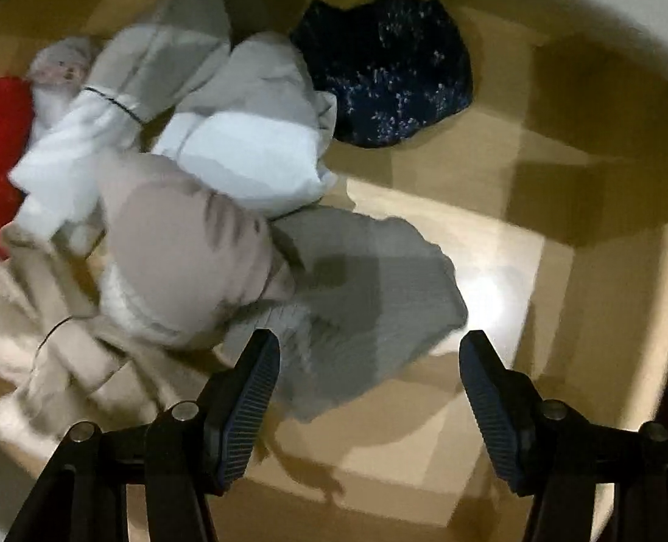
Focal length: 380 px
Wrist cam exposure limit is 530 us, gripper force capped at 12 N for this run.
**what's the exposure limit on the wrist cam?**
The wrist cam exposure limit is 530 us.

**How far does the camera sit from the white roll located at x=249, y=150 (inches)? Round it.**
roughly 5 inches

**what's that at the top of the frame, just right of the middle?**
It's a dark navy bundle of fabric with a small pale pattern on it.

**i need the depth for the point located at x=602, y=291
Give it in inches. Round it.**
roughly 5 inches

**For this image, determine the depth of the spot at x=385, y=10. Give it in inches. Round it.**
roughly 5 inches

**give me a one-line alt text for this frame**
A black two-finger gripper reaches over rolled and bundled cloth items in a light wooden box or drawer.

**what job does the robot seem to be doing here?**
picking up bundled cloth items

